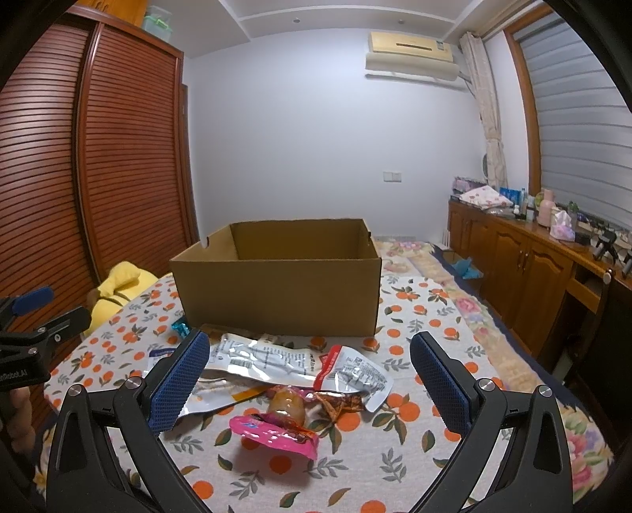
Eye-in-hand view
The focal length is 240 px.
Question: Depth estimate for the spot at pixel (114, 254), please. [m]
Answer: Close to 0.767 metres.

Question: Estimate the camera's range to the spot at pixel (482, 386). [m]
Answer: Estimated at 0.058 metres.

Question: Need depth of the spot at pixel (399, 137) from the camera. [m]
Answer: Looks like 1.881 metres.

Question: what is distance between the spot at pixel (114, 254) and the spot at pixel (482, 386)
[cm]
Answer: approx 111.6 centimetres

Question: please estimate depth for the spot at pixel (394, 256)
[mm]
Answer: The depth is 1351 millimetres.

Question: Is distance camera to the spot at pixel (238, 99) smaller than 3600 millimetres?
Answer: Yes.

